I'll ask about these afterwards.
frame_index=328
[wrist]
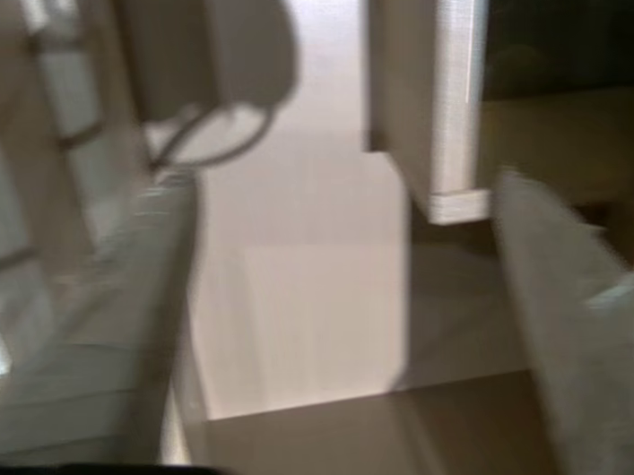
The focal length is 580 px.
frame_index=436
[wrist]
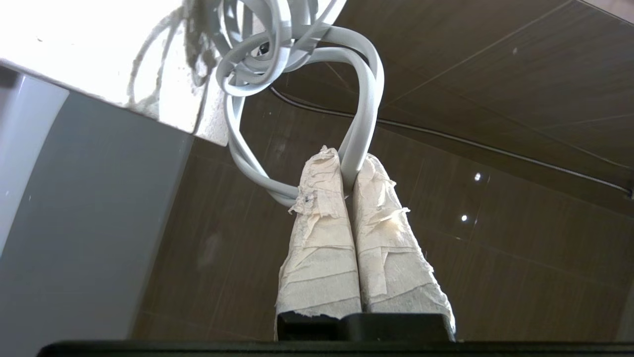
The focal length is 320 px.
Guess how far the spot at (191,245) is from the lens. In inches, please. 38.3
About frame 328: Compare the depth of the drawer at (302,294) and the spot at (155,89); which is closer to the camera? spot at (155,89)
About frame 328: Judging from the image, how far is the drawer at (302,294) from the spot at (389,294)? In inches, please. 3.0
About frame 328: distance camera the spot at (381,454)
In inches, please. 19.7
